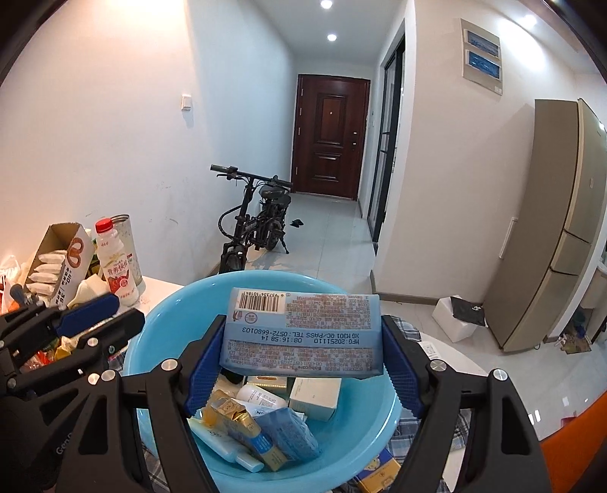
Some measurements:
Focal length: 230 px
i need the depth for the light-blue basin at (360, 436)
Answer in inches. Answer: I'd estimate 6.1in.
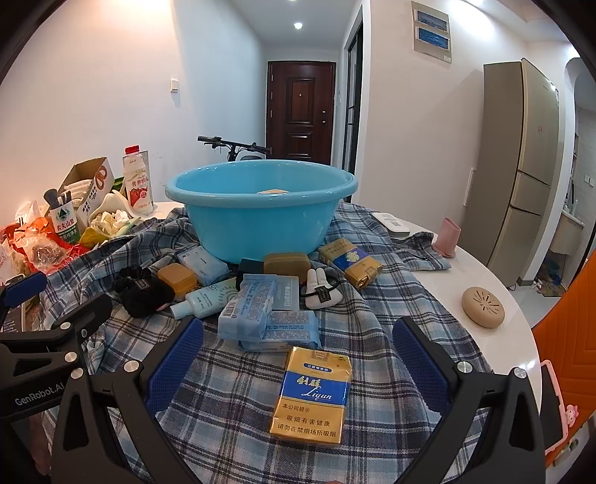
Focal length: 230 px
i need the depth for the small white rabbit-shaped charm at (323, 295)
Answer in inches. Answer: I'd estimate 10.2in.
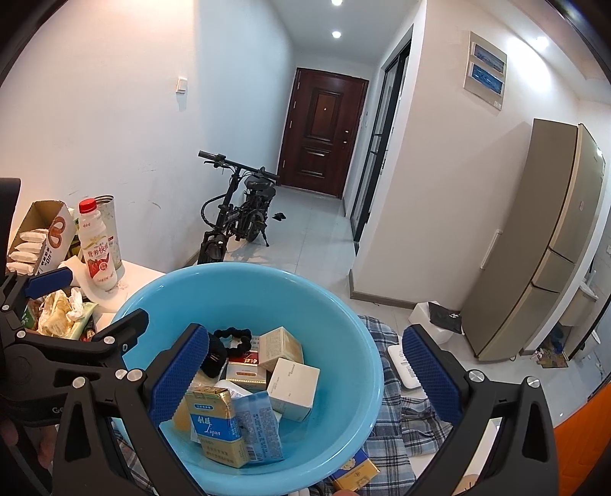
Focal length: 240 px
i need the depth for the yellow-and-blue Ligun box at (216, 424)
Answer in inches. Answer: I'd estimate 6.7in.
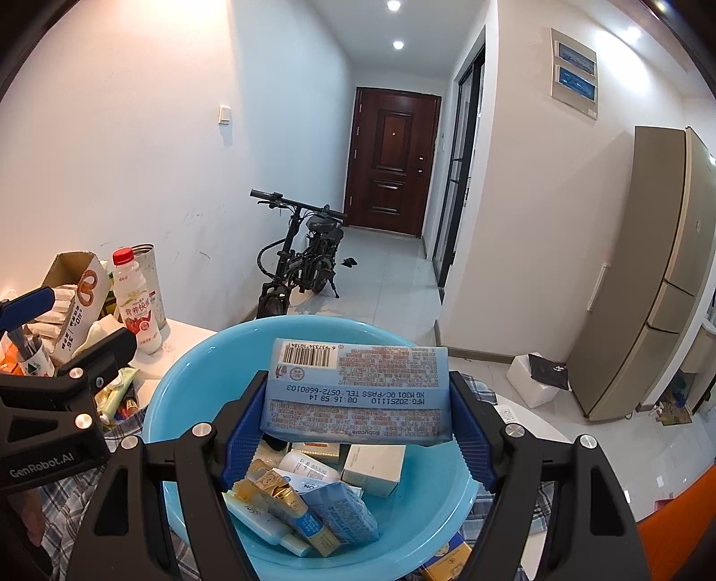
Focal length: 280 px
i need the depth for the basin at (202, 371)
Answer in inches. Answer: I'd estimate 10.0in.
